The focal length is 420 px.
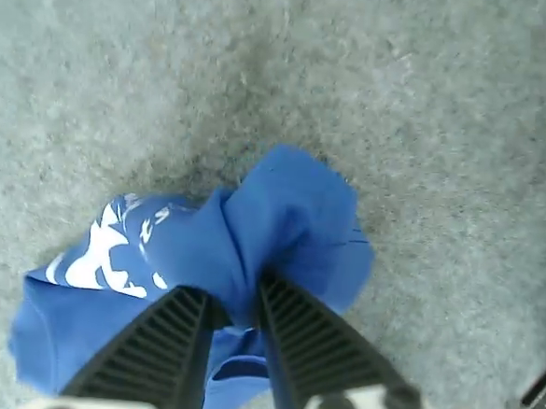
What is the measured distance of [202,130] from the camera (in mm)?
275

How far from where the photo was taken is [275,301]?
0.116 metres

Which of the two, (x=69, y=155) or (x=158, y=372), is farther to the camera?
(x=69, y=155)

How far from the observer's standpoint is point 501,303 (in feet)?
0.826

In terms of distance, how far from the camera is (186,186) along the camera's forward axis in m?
0.278

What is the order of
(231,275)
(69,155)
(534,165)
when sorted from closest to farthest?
(231,275) < (534,165) < (69,155)

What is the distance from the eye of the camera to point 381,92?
10.16 inches

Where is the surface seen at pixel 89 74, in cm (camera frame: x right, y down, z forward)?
(-12.5, -8.9, 28.6)

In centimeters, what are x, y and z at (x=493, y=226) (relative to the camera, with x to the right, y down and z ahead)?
(12.9, 1.3, 25.1)

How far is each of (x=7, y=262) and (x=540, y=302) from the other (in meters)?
0.349

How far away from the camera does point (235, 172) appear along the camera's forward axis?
0.272 metres

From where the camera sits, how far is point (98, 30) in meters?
0.284

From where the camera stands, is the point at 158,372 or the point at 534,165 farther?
the point at 534,165

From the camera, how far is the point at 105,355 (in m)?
0.089

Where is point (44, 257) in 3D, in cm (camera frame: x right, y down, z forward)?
(-16.1, 3.7, 29.4)

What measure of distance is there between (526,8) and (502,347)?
19.8 cm

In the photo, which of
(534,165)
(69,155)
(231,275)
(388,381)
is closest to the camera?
(388,381)

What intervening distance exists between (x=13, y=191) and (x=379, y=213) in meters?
0.252

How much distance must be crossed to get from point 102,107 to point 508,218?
266mm

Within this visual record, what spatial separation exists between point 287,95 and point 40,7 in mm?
186

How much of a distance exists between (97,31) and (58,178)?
0.342ft

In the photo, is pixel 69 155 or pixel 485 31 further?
pixel 69 155

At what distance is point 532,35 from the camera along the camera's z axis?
24.5 centimetres
